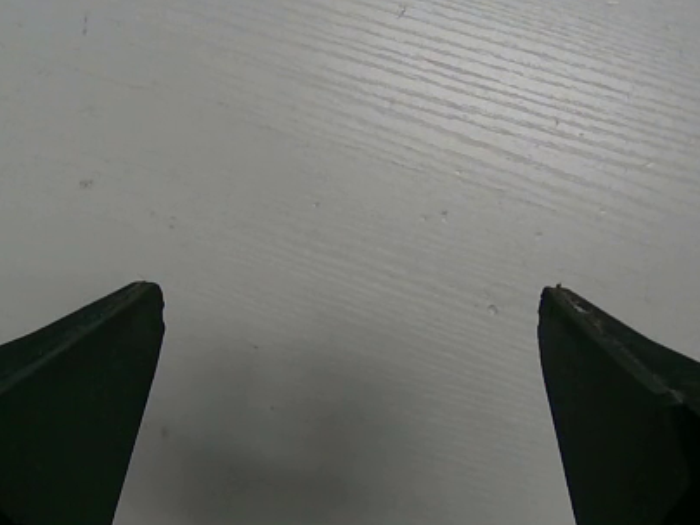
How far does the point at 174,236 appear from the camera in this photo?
0.901ft

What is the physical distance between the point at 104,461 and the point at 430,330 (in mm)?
169

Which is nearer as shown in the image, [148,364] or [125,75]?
[148,364]

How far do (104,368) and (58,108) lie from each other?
0.186 m

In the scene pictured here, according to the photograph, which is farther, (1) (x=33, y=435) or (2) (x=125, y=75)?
(2) (x=125, y=75)

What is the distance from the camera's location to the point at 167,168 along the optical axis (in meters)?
0.273

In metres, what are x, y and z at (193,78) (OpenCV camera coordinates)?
(-0.062, -0.073, 0.269)

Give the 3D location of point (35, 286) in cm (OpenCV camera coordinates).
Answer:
(-12.7, 1.0, 27.9)

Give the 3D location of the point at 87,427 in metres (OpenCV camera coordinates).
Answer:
(-0.044, 0.027, 0.116)

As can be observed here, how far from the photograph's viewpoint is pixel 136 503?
0.284 m

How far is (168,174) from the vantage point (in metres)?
0.273

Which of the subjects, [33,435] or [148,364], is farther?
[148,364]

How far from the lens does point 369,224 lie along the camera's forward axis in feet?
0.889

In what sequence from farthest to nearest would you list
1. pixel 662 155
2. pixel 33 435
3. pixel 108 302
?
pixel 662 155
pixel 108 302
pixel 33 435

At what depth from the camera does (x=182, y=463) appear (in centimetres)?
28.2

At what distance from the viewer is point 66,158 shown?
0.899ft

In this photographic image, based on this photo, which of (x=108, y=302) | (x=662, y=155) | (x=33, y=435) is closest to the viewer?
(x=33, y=435)

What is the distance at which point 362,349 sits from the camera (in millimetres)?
275

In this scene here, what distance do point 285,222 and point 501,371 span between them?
0.345 feet

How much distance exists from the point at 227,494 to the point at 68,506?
0.597 ft

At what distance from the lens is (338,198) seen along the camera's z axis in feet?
0.888

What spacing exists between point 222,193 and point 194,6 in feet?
0.248

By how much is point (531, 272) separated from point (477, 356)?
0.130ft
